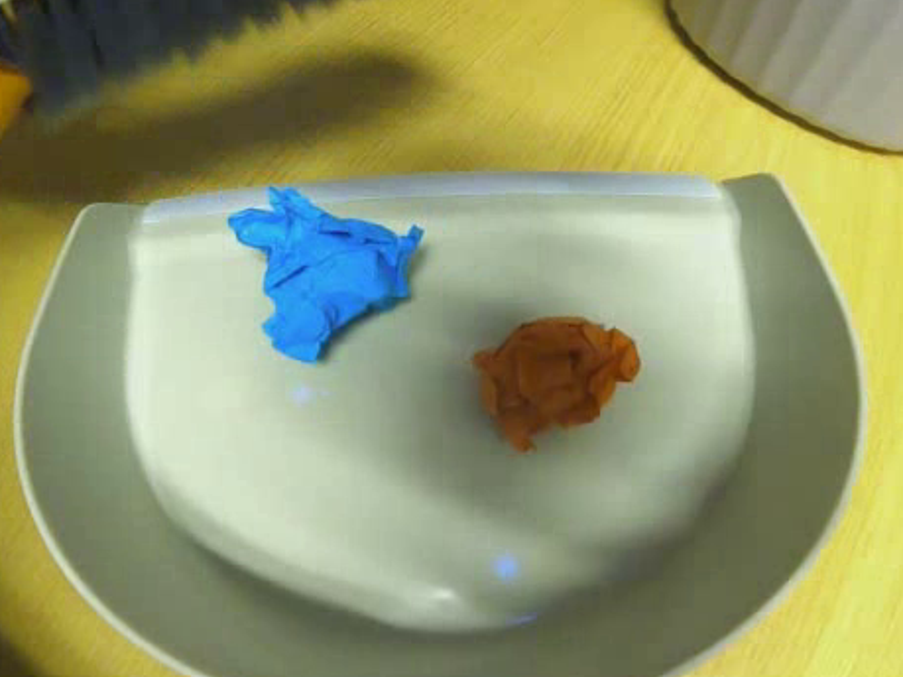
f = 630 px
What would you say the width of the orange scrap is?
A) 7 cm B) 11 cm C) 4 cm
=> C
